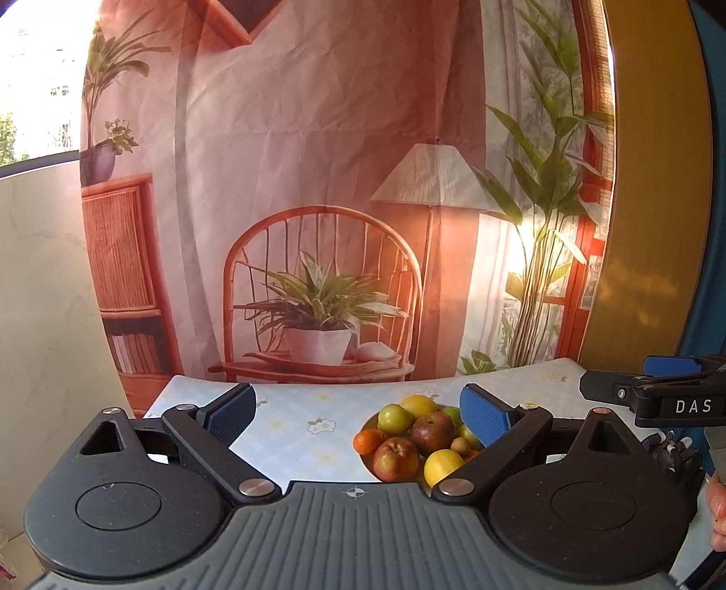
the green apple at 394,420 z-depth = 45 cm
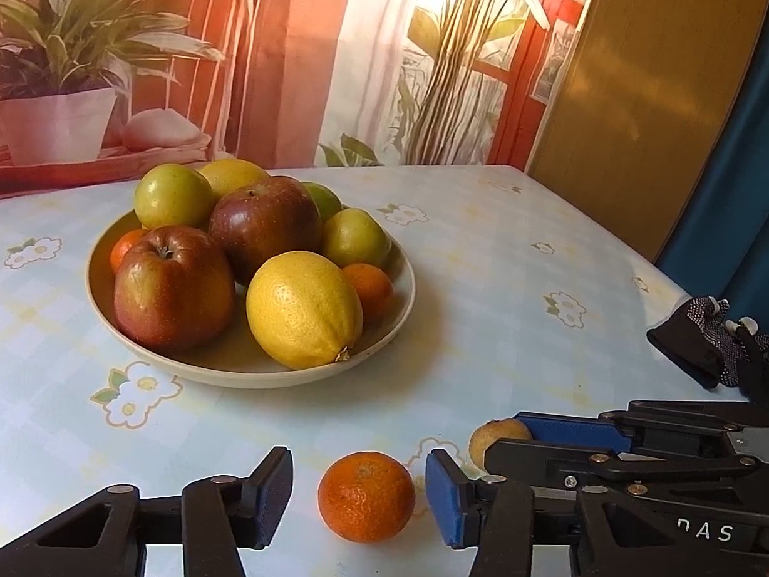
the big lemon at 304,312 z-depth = 20 cm
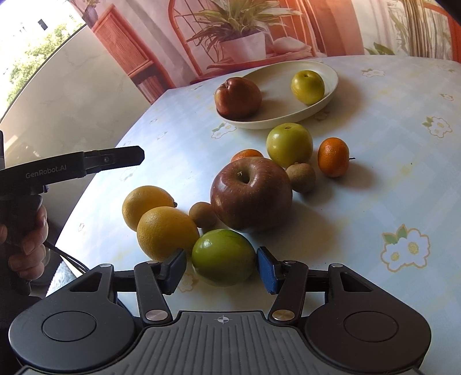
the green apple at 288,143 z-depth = 19 cm
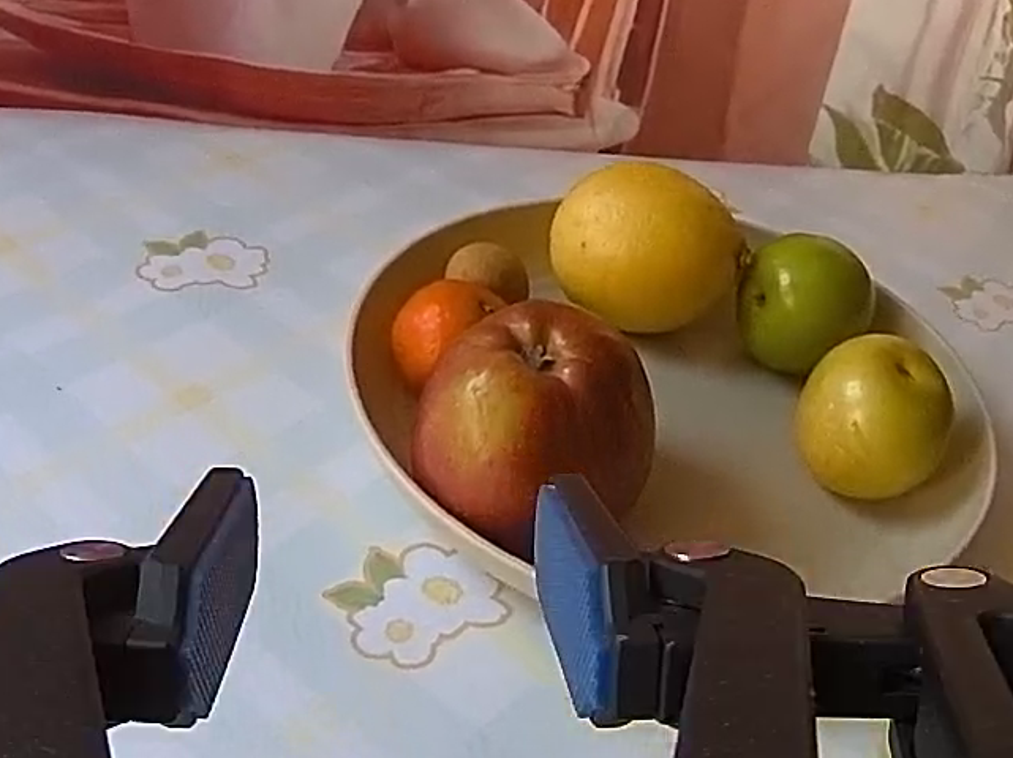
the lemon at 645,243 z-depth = 36 cm
